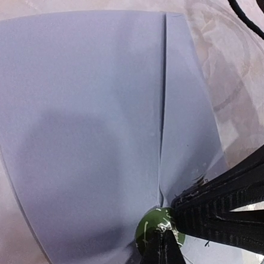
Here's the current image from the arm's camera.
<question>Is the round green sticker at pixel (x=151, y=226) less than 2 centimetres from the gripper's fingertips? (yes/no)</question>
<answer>Yes</answer>
